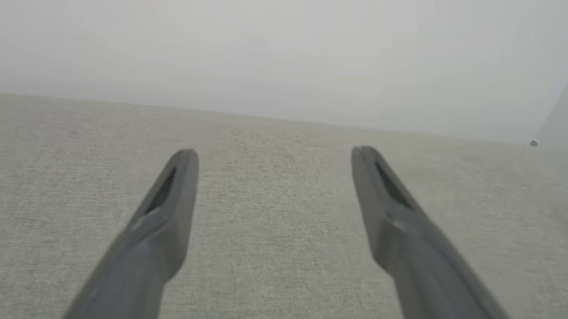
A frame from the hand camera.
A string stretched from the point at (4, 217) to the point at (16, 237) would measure 22 mm.
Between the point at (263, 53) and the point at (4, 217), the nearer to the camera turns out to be the point at (4, 217).
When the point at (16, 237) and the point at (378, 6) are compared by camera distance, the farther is the point at (378, 6).
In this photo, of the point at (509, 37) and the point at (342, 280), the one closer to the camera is the point at (342, 280).
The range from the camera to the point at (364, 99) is 608 mm.
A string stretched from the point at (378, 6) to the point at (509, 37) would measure 244 mm.
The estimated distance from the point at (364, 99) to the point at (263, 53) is 186 mm.
